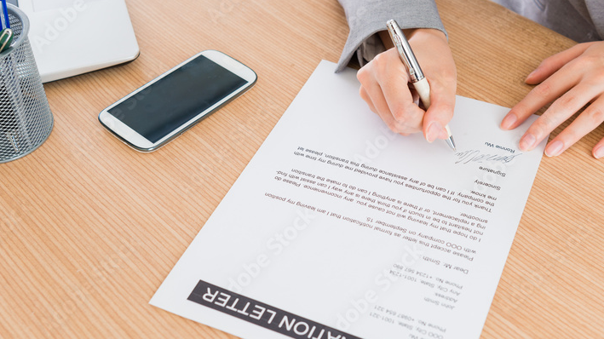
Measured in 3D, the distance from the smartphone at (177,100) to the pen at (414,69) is 7.3 in.
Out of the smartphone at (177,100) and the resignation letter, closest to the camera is the resignation letter.
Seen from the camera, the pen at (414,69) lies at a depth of 21.1 in.
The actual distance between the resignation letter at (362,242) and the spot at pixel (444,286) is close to 2.4 in.
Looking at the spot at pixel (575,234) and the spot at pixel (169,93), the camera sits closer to the spot at pixel (575,234).
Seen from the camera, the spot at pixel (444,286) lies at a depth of 18.8 in.
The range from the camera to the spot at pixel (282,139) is 22.0 in.
